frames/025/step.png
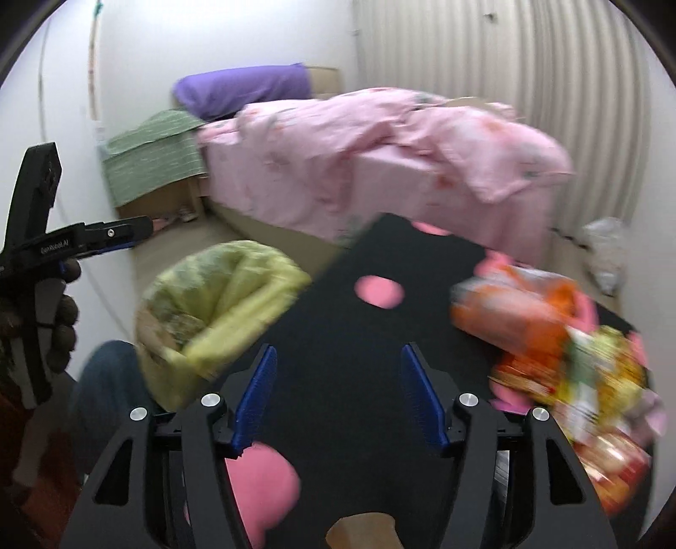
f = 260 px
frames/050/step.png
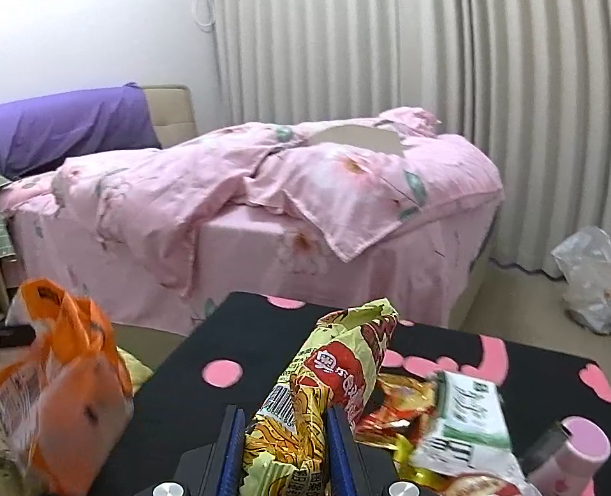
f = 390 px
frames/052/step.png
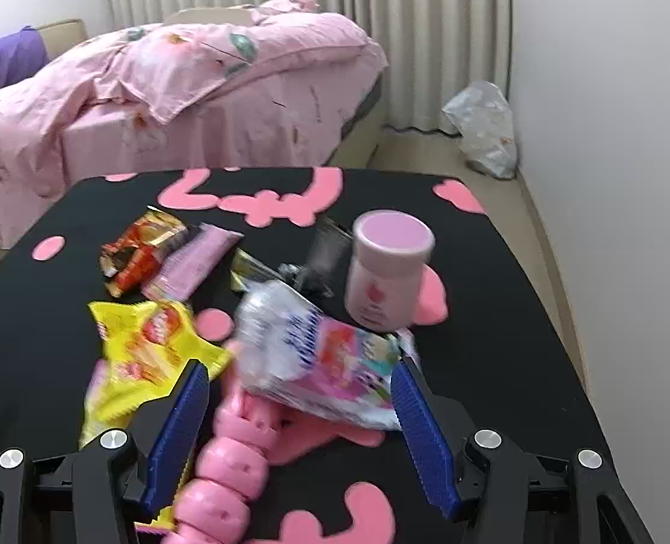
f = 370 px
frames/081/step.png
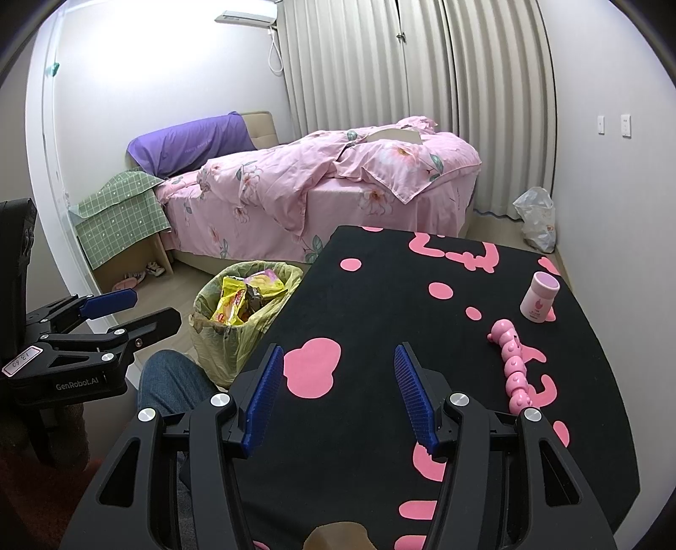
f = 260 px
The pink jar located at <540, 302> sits 31.2 centimeters from the camera.
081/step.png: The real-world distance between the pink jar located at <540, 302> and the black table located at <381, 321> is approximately 25.5 centimeters.
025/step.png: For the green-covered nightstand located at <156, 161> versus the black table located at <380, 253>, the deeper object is the green-covered nightstand.
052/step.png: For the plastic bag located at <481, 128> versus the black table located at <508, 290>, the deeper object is the plastic bag.
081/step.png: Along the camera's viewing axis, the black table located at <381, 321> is 35.3 centimeters out.
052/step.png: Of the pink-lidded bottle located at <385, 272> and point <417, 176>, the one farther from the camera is point <417, 176>.
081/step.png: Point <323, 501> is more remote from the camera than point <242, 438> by 10.2 centimeters.
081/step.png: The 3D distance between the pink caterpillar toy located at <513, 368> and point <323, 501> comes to 24.2 centimeters.
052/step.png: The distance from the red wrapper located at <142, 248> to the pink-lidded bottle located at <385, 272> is 18.8 centimeters.
